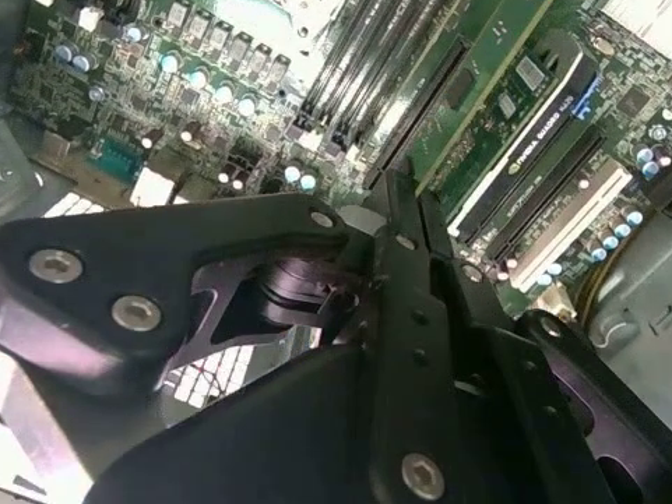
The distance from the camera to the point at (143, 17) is 0.263 m.
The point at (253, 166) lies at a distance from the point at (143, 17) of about 0.089 m.
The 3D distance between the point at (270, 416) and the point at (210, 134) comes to 0.242 m.
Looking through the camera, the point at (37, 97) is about 0.293 m away.
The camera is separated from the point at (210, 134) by 0.293 m.
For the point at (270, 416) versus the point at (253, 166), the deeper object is the point at (253, 166).
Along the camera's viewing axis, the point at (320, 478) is 0.068 m out.
